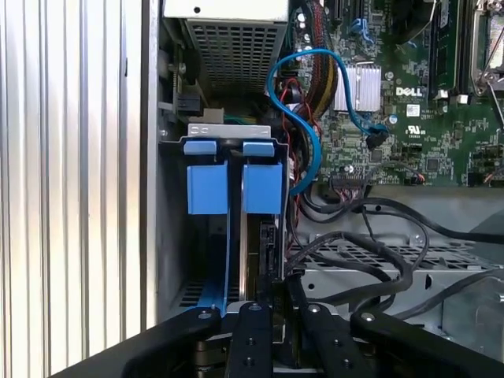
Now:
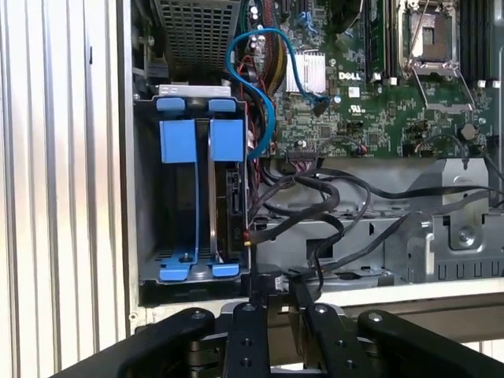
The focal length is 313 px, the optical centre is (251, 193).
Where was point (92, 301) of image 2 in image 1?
[119, 323]
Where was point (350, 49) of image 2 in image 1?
[412, 60]
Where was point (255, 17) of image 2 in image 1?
[302, 26]
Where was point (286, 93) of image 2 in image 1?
[333, 111]
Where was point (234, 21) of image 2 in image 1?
[278, 44]
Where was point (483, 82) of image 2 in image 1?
out of view
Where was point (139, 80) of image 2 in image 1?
[167, 113]
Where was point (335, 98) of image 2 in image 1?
[391, 118]
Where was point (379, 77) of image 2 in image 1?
[445, 95]
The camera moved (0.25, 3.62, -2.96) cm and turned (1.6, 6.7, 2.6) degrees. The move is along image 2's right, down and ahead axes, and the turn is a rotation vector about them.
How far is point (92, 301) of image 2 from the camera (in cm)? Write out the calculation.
In image 1: (119, 323)
Lens distortion: small
Without the rotation = (119, 323) rotated by (-1.6, -6.7, -2.6) degrees = (78, 349)
Parallax in y = 349 - 301 = 48 px
Pixels from centre = 349 - 193 = 156 px
Depth = (focal length · move down - pixels from centre · move ahead) / parallax = (313 · 3.62 - 156 · (-2.96)) / 48 = (1133.06 - (-461.76)) / 48 = 1594.82 / 48 = 33.2 cm
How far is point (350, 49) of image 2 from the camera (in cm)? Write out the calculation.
In image 1: (412, 60)
Lens distortion: small
Without the rotation = (412, 60) rotated by (-1.6, -6.7, -2.6) degrees = (361, 71)
Parallax in y = 71 - 49 = 22 px
Pixels from centre = 71 - 193 = -122 px
Depth = (focal length · move down - pixels from centre · move ahead) / parallax = (313 · 3.62 - (-122) · (-2.96)) / 22 = (1133.06 - 361.12) / 22 = 771.94 / 22 = 35.1 cm
